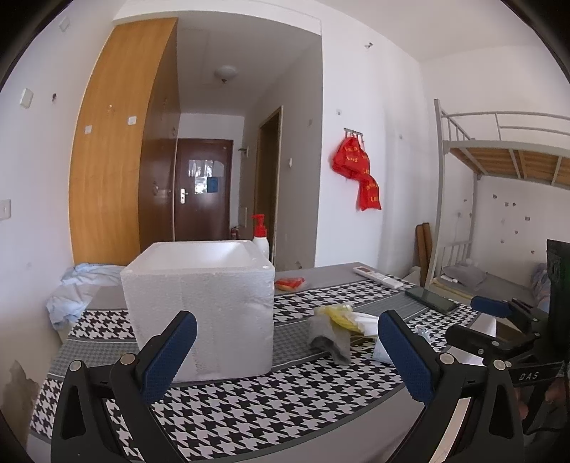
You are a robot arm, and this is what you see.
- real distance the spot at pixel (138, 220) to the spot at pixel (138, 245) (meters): 0.170
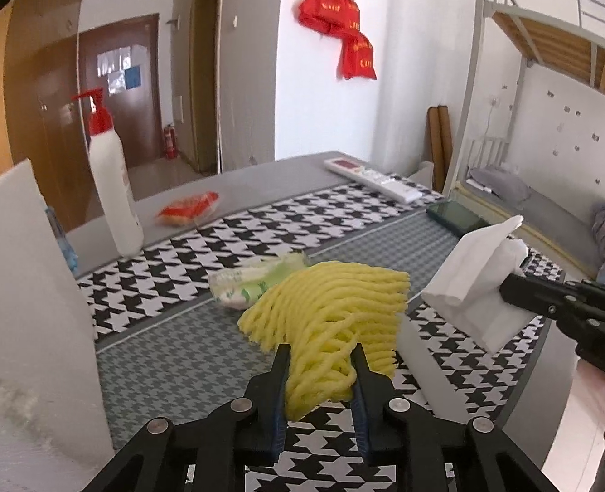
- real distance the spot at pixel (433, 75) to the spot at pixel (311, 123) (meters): 1.214
